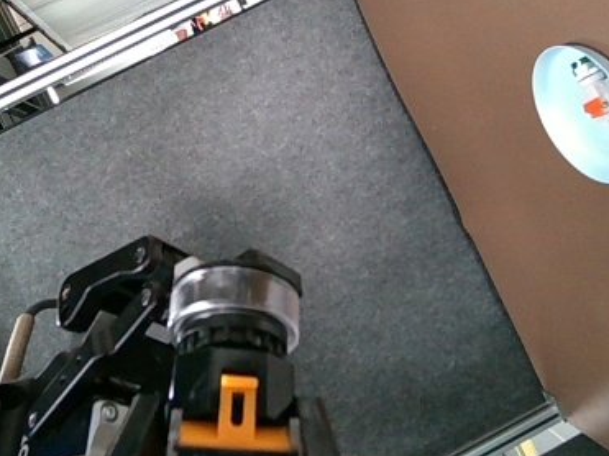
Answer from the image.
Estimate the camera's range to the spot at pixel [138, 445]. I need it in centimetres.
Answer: 13.4 cm
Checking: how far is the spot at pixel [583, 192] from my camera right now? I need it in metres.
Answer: 0.905 m
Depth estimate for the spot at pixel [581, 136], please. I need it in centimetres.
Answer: 80.5 cm
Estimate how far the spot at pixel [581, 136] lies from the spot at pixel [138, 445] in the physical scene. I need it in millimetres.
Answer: 789 mm
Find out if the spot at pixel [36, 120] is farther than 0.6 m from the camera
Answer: Yes
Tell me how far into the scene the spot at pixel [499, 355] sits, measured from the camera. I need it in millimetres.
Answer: 1526 mm
